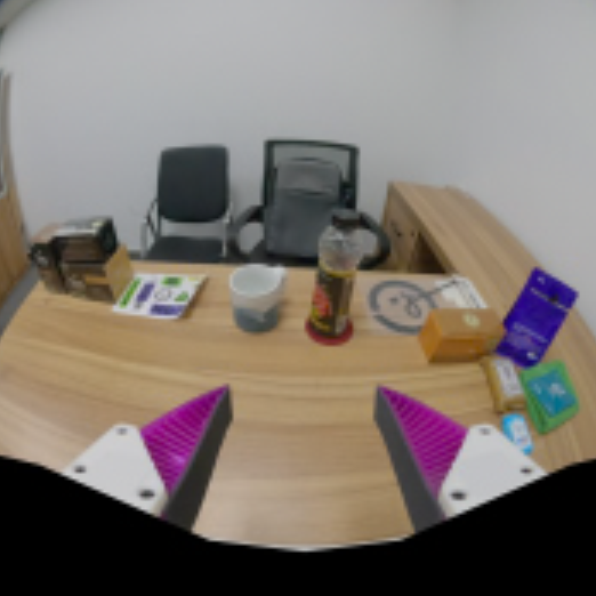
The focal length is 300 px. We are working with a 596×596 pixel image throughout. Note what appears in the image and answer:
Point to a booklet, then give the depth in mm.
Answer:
(159, 296), 593 mm

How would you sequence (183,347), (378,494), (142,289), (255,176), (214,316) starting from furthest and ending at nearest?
1. (255,176)
2. (142,289)
3. (214,316)
4. (183,347)
5. (378,494)

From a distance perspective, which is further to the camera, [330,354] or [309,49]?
[309,49]

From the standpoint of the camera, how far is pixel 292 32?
1.065 meters

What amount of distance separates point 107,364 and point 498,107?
5.529ft

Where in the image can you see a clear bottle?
(337,282)

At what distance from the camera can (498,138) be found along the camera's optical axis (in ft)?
3.278

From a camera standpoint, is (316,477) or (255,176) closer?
(316,477)

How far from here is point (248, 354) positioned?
1.638 ft

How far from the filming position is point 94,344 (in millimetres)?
472

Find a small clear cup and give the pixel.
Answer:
(255, 296)

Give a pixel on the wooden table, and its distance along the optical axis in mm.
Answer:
(265, 378), 466 mm

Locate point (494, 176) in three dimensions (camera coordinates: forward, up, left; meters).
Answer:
(1.084, 0.554, -0.919)

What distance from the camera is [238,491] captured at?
0.322m

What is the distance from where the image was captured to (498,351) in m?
0.516

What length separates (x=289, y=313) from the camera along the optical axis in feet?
1.918

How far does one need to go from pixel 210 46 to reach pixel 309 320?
154.2 centimetres

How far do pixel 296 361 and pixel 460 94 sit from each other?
1.714 m

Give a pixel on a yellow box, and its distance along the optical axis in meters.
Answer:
(457, 323), 0.472 meters

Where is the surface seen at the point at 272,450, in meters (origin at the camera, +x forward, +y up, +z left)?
(0.374, -0.211, 0.036)

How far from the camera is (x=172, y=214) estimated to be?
4.660 ft

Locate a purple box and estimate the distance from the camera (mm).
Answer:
(536, 316), 447 mm

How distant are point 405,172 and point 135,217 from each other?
1744mm
